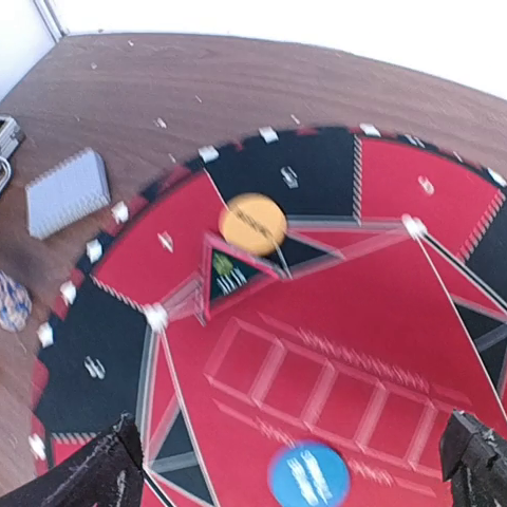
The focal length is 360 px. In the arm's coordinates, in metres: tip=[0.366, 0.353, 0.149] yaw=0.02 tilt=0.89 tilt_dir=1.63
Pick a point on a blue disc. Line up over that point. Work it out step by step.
Blue disc: pixel (308, 474)
Going straight down, the gripper lands at: (306, 431)
Gap right in the picture ≈ 0.001 m
Gap up in the picture ≈ -0.029 m
Picture right, in the arm's axes = (cos(yaw), sin(yaw)) = (cos(0.02), sin(0.02)) = (1.000, 0.020)
Picture up, in the arm's axes = (-sin(yaw), cos(yaw)) = (-0.020, 1.000)
Move = gap right × picture right + gap up × picture up = 0.001 × (1.000, 0.020) + (-0.029) × (-0.020, 1.000) = (0.002, -0.029) m
New position = tip + move = (0.366, 0.353) + (0.002, -0.029) = (0.368, 0.324) m
Length of the move = √(0.002² + (-0.029)²) = 0.029 m
Lined up before the move (within 0.02 m)? 0.029 ≥ 0.02, so no
